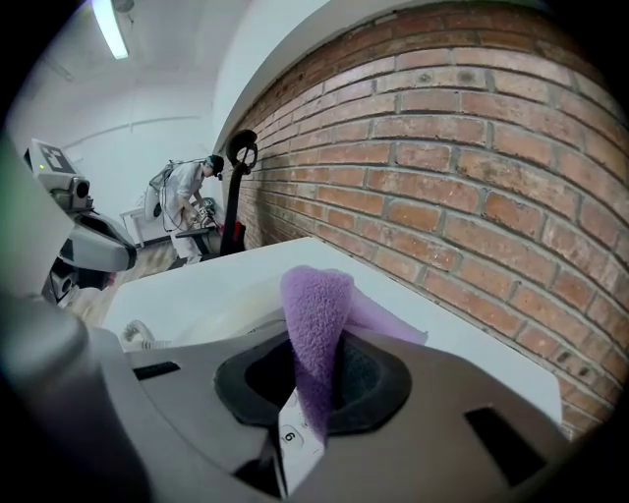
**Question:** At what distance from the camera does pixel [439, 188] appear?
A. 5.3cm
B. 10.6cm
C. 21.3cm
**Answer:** C

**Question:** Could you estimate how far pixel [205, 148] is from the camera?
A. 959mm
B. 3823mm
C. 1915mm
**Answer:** C

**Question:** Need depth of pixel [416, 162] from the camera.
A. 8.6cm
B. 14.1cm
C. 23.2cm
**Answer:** C

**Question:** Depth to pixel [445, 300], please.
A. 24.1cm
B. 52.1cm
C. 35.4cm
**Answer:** A

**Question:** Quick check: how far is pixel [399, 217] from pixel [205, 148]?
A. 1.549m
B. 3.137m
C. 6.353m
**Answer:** B

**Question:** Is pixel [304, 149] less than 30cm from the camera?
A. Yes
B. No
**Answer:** B

